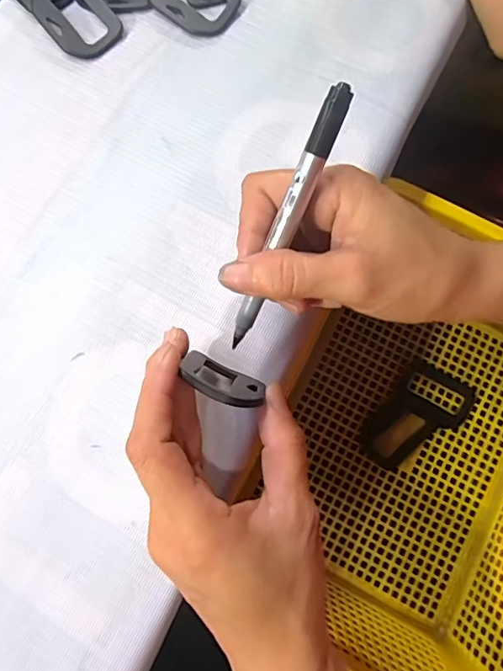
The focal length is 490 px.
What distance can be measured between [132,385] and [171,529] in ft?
0.302

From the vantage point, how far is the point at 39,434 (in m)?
0.256

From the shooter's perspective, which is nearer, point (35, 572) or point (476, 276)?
point (476, 276)

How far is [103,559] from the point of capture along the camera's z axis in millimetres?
247

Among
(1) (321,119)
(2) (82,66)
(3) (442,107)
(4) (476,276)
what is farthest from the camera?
(3) (442,107)

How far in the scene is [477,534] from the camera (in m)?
0.414

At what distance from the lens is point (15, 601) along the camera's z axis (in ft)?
0.794

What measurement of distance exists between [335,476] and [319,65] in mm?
312

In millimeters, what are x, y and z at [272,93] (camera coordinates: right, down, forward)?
(13, -152, 294)

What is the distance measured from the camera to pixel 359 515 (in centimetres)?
41.6

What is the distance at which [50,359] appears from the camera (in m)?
0.264

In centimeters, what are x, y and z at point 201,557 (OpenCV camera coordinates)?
(-1.9, 8.1, 18.5)

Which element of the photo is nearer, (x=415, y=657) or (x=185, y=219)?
(x=185, y=219)

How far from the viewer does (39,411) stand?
259 mm

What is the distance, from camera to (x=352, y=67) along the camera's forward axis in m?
0.294

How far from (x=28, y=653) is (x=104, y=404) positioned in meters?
0.119

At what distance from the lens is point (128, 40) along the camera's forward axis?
299mm

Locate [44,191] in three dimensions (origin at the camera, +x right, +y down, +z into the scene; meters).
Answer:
(-0.127, -0.088, 0.283)

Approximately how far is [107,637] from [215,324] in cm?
15.9

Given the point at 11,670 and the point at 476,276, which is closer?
the point at 476,276

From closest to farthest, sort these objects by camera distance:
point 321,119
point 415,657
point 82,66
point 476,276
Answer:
point 321,119, point 476,276, point 82,66, point 415,657

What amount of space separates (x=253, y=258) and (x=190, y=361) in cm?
7.5

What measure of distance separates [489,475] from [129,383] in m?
0.321
